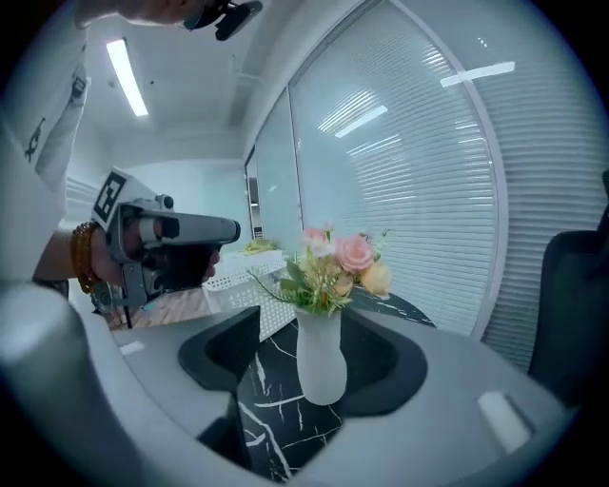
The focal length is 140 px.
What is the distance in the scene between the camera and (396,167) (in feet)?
1.698

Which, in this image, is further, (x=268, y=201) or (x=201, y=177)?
(x=201, y=177)

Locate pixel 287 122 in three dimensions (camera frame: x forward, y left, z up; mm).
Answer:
(1129, 144, 1121)

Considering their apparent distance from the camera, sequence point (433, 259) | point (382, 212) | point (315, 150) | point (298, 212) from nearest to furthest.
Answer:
point (433, 259), point (382, 212), point (315, 150), point (298, 212)

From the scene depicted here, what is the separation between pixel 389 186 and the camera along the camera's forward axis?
0.564 meters

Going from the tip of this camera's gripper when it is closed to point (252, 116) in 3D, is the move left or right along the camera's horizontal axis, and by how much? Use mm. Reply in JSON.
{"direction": "left", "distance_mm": 841}

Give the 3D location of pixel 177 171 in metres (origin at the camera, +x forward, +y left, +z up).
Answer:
(2.184, 2.532, 1.397)

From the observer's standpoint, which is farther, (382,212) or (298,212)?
(298,212)

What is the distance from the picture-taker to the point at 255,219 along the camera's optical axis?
3.019 m

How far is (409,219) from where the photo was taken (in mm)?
518

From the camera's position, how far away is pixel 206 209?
2.571m

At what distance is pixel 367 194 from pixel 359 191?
5.5 centimetres

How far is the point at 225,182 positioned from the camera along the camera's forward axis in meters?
2.701

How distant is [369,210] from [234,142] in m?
3.390

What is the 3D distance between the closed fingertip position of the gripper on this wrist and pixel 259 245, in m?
1.487

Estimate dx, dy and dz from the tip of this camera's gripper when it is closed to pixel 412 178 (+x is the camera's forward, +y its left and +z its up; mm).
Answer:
(365, -447, 305)

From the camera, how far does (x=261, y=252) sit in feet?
4.841

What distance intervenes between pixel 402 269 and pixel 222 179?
3.315 meters

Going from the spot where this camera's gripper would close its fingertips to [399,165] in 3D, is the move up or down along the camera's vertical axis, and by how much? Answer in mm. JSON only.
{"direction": "up", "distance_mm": 375}

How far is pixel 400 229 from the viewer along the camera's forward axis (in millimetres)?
562

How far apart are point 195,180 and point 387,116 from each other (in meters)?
3.273

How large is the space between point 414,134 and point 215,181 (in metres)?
3.250

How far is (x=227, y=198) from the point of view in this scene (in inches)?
108.67

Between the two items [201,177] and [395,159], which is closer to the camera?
[395,159]

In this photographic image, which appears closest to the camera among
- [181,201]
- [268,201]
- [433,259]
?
[433,259]

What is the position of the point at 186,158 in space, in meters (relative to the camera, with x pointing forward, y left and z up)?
(2.236, 2.385, 1.697)

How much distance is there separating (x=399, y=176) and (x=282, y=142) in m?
1.200
